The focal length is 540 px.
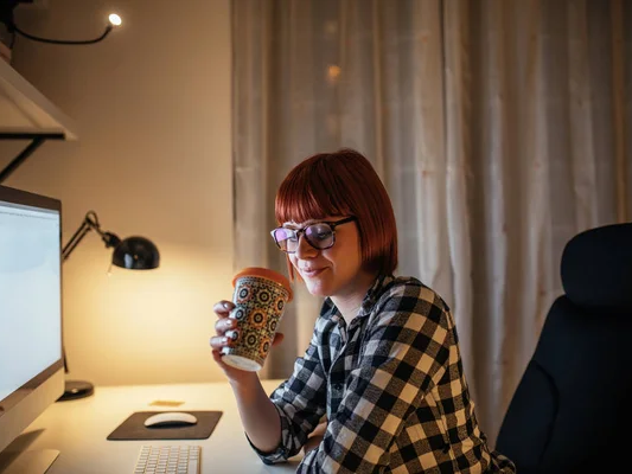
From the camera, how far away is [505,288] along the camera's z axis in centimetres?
173

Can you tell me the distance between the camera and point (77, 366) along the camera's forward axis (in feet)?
5.54

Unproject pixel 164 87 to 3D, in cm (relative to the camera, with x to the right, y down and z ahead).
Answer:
(-48, -47, 172)

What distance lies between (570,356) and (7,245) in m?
1.10

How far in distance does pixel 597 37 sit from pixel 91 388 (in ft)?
6.35

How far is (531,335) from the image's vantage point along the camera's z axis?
174 cm

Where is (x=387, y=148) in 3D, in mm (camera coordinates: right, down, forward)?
(231, -287, 1754)

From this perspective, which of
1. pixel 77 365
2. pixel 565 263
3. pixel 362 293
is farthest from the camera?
pixel 77 365

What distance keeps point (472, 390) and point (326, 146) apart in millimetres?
923

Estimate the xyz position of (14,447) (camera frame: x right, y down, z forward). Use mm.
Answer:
(-602, 421, 1095)

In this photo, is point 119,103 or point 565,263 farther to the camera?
point 119,103

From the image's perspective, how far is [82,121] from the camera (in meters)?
1.70

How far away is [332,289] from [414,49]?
43.7 inches

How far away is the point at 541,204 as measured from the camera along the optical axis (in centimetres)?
173

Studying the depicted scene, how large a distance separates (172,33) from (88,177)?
1.71ft

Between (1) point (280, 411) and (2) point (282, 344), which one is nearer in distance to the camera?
(1) point (280, 411)

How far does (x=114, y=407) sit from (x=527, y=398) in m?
1.00

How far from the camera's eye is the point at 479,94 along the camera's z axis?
1.77 metres

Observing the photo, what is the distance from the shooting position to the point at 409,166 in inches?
69.0

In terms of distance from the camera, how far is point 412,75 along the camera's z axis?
1.74 m

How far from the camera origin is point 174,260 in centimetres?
171

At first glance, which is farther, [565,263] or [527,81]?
[527,81]

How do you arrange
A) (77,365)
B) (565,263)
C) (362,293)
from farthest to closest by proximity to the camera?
(77,365), (565,263), (362,293)
